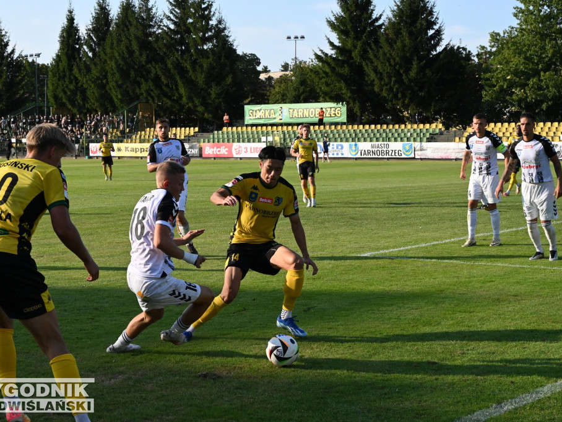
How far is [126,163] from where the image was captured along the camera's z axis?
48677mm

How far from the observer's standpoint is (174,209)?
545 centimetres

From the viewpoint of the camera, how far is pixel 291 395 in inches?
195

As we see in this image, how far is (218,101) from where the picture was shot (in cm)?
7345

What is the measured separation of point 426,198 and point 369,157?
29531 millimetres

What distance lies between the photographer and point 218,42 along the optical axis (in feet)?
250

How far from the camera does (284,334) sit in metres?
6.04

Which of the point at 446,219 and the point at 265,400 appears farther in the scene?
the point at 446,219

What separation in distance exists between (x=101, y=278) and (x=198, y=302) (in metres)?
3.72

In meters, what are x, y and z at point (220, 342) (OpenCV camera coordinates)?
(-0.56, 1.22, 6.31)

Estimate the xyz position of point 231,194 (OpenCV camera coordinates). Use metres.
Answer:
(-0.48, -0.16, 6.66)

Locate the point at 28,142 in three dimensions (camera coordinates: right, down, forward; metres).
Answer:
(-1.65, -0.45, 4.44)

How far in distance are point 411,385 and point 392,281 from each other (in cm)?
386

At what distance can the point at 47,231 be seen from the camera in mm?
14181

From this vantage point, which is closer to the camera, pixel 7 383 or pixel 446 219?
pixel 7 383

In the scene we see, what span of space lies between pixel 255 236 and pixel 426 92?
56.7 meters

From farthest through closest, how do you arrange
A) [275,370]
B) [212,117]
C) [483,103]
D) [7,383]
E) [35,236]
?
[212,117] > [483,103] > [35,236] > [275,370] > [7,383]

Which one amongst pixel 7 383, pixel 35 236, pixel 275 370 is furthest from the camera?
pixel 35 236

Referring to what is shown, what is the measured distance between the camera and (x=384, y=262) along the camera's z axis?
1031 cm

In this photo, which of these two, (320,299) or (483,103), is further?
(483,103)

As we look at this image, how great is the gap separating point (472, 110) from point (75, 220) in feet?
177

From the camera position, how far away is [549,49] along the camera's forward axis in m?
56.2

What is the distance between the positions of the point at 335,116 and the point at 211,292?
5474cm
